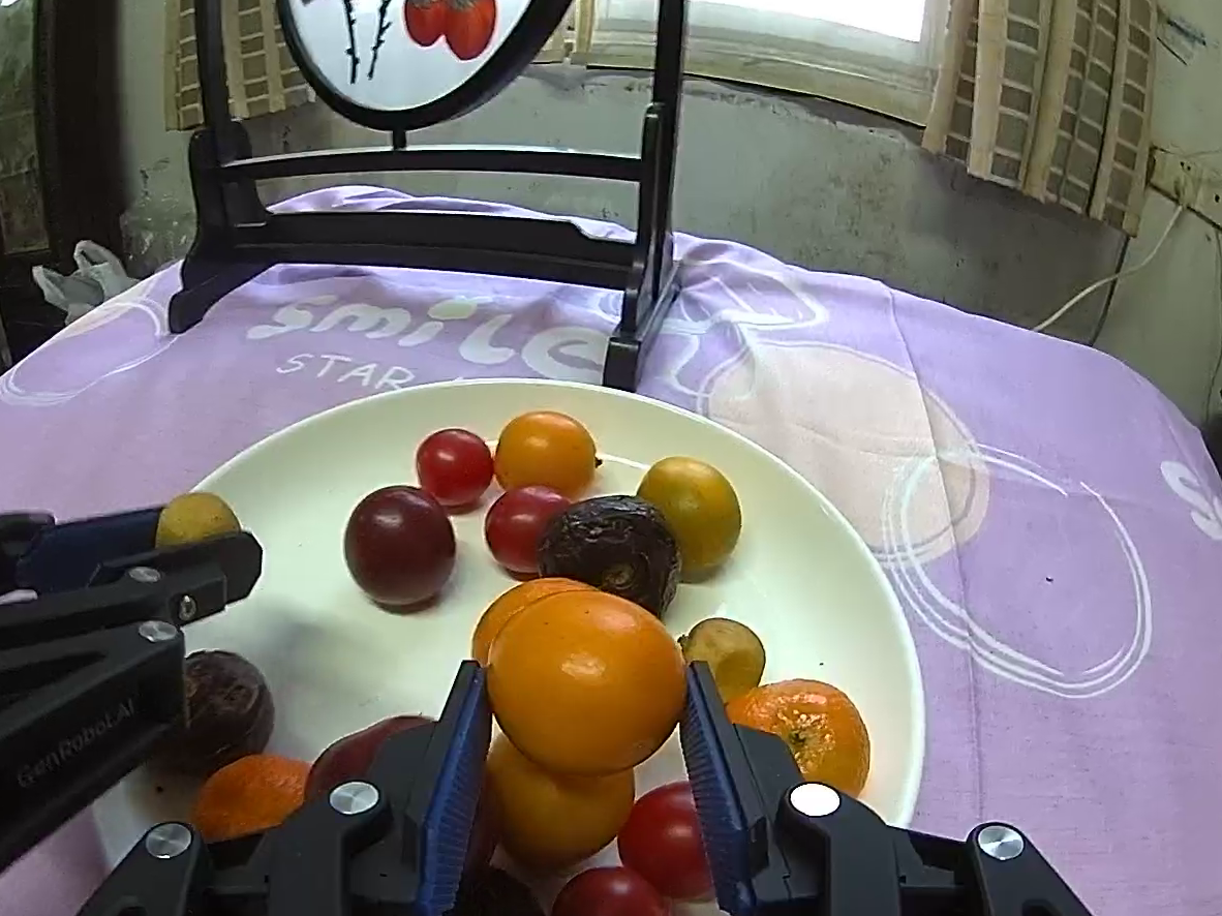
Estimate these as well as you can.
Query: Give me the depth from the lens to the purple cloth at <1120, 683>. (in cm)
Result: 18.4
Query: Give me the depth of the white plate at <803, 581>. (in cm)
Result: 21.1
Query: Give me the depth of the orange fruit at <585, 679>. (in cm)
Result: 10.5
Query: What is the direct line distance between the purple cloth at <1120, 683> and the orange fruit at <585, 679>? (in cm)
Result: 23.3
